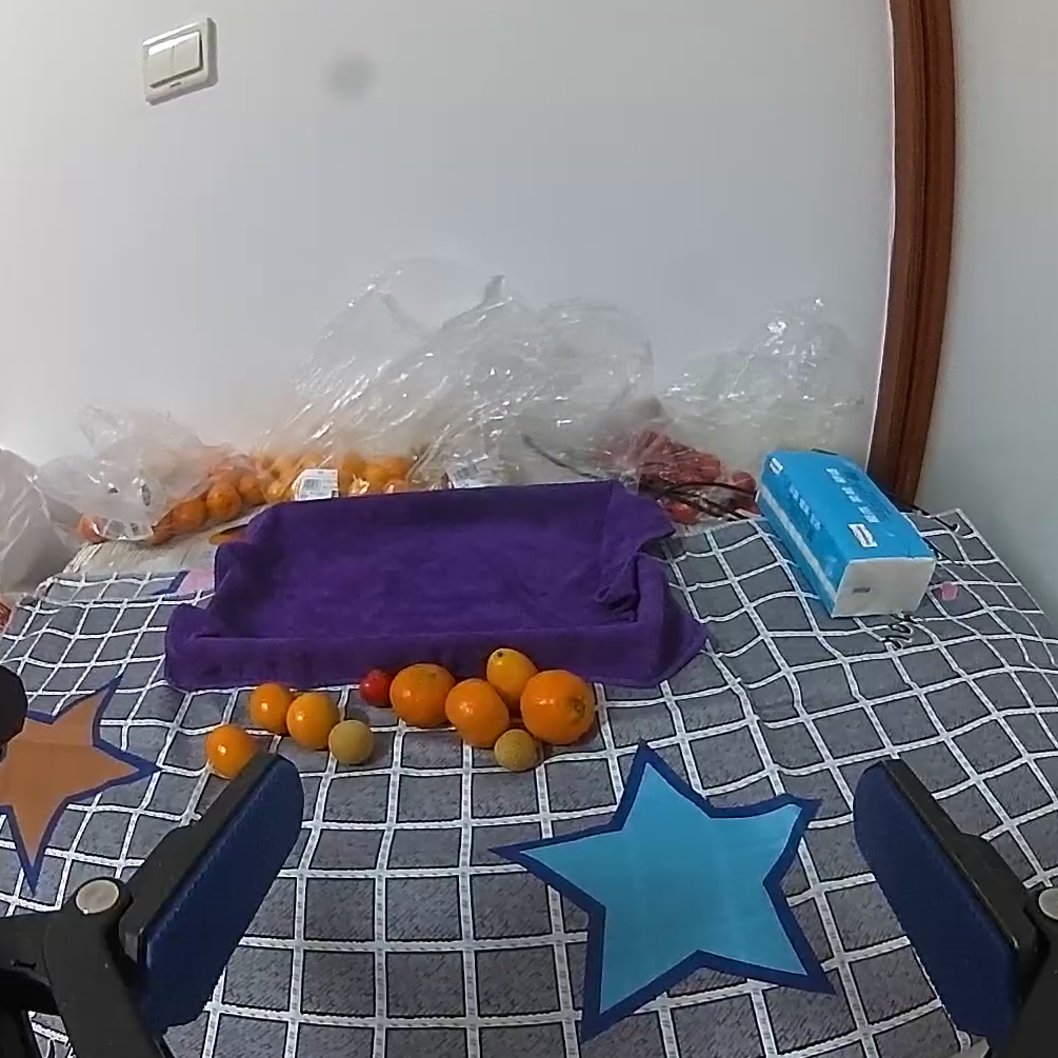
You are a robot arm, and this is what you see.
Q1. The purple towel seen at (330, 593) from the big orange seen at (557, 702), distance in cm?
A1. about 24.2 cm

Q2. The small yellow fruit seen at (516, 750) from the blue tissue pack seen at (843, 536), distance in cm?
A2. about 27.3 cm

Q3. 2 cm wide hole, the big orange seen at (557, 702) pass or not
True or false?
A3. false

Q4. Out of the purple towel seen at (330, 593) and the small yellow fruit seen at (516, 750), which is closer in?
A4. the small yellow fruit

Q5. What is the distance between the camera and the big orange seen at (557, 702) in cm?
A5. about 36.1 cm

